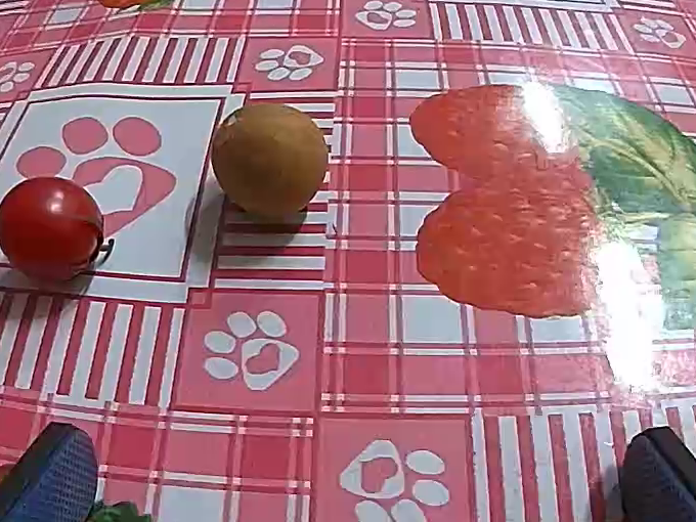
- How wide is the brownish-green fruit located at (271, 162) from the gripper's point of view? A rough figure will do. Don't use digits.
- one inch
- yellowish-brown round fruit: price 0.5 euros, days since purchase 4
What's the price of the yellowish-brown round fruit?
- The yellowish-brown round fruit costs 0.5 euros.
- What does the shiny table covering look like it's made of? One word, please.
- Plastic
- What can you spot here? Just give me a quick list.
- Red tomato, yellowish-brown round fruit, patterned tablecloth, gripper tips
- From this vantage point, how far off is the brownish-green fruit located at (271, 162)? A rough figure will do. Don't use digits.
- five inches
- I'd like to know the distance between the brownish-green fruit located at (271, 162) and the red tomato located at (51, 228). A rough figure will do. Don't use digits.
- two inches
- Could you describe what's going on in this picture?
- Two round items, one shiny and red and the other dull yellowish-brown, rest on a red and white patterned tablecloth. The cloth is decorated with checks, stripes, paw prints and large printed strawberries, and light glares off its right side. The dark tips of a gripper show at the bottom corners.
